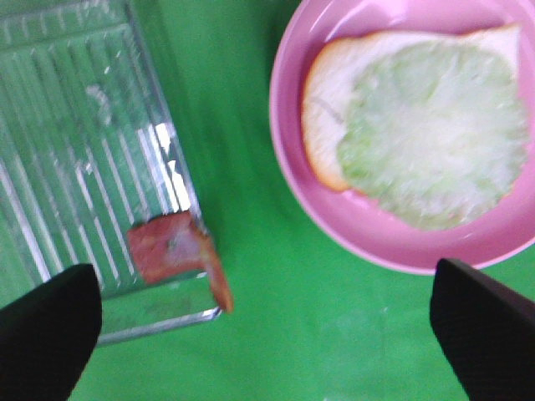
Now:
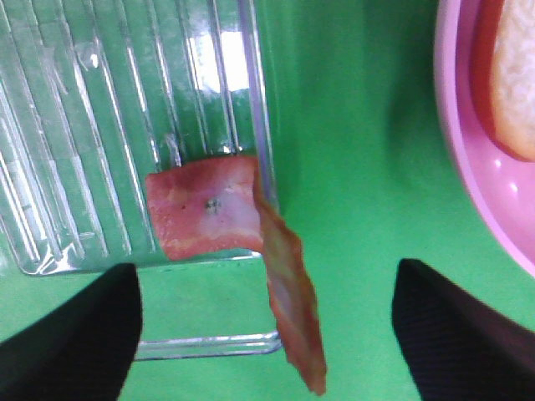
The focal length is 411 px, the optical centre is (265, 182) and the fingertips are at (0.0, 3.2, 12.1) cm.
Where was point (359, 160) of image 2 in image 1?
[257, 206]
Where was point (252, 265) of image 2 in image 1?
[201, 279]
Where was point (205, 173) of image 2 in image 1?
[163, 225]
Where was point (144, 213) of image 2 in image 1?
[127, 256]
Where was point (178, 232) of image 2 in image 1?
[151, 265]
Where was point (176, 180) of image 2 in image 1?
[146, 232]
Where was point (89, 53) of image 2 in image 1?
[86, 165]
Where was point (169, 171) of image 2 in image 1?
[141, 227]
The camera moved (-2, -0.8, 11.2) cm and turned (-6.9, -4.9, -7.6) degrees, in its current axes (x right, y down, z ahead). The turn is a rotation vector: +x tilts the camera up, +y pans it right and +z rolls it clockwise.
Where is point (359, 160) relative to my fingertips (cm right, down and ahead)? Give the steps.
Match in image 1: (257, 206)
Lens distortion: small
Without the rotation = (257, 206) rotated by (6.9, 4.9, 7.6) degrees = (292, 158)
Parallax in x = 292 - 359 = -67 px
Pixels from centre = 292 - 265 = 27 px
Depth = (focal length * move right - pixels from centre * move ahead) / parallax = (411 * (-2) - 27 * 11.2) / (-67) = (-822 - 302.4) / (-67) = -1124.4 / (-67) = 16.8 cm
Right of the camera = (x - centre x) * depth / focal length = (359 - 265) * 16.8 / 411 = 3.8 cm
Down from the camera = (y - centre y) * depth / focal length = (160 - 182) * 16.8 / 411 = -0.9 cm
From the fingertips = (right, down, depth) - fingertips = (3.8, -0.9, 16.8) - (0.0, 3.2, 12.1) = (3.8, -4.1, 4.7) cm
Would closing now pinch that exact spot? no
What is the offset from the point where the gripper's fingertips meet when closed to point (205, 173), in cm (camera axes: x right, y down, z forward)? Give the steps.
Match in image 1: (163, 225)
Lens distortion: small
Without the rotation = (163, 225) rotated by (6.9, 4.9, 7.6) degrees = (198, 164)
Parallax in y = 164 - 173 = -9 px, too small to triangulate
Depth ~ 16.7 cm
Right of the camera = (x - centre x) * depth / focal length = (205 - 265) * 16.7 / 411 = -2.4 cm
Down from the camera = (y - centre y) * depth / focal length = (173 - 182) * 16.7 / 411 = -0.4 cm
From the fingertips = (right, down, depth) - fingertips = (-2.4, -0.4, 16.7) - (0.0, 3.2, 12.1) = (-2.4, -3.6, 4.6) cm
Would closing now pinch that exact spot? no
